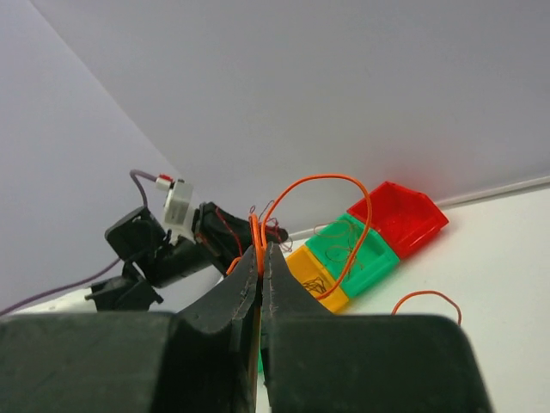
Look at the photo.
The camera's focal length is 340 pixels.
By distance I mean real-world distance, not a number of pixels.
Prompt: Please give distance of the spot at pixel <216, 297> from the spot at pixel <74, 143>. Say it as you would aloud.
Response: ninety-three centimetres

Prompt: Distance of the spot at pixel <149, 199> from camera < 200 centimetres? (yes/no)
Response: yes

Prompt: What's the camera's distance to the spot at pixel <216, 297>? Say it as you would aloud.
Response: nine centimetres

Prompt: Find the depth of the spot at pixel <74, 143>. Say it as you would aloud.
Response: eighty-five centimetres

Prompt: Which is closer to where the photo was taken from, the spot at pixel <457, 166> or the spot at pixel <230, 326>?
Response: the spot at pixel <230, 326>

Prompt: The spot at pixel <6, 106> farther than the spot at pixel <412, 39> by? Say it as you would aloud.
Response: eighteen centimetres

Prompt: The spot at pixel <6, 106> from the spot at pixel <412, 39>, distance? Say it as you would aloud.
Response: eighty-six centimetres

